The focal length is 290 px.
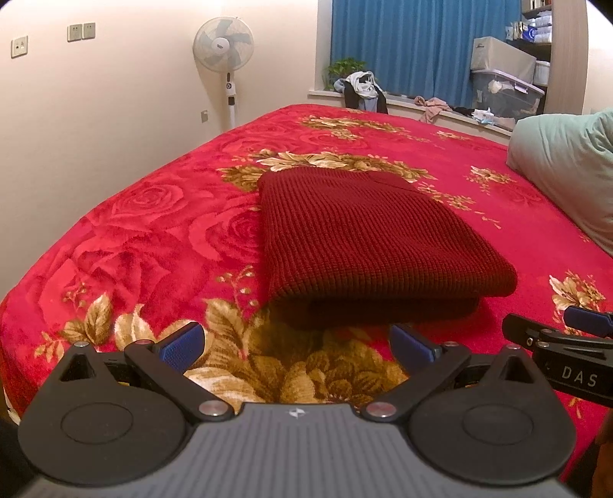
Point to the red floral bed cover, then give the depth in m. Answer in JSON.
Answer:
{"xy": [146, 238], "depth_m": 0.378}

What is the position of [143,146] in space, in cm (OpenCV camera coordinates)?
(-93.5, -66.3, 143.0)

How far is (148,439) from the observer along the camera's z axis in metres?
0.044

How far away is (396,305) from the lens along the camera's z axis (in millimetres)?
261

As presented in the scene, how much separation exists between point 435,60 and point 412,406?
2846mm

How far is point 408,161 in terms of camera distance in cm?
73.8

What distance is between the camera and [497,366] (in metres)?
0.070

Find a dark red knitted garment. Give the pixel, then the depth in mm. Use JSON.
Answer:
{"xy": [368, 241], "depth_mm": 246}

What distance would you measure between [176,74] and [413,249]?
1955 mm

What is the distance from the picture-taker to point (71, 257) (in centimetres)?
33.6

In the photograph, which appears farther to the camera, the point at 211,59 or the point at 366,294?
the point at 211,59

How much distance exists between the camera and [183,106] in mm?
1656

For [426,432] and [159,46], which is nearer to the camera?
[426,432]

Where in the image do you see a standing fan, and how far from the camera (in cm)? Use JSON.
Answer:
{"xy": [226, 58], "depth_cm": 157.8}

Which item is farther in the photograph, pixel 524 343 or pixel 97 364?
pixel 524 343

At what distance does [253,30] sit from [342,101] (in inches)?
35.11

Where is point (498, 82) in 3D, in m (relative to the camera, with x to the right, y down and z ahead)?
(1.491, -1.306, 1.437)

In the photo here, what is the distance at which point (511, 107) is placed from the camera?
150.5cm

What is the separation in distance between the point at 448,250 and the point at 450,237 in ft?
0.067

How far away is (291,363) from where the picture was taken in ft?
0.799
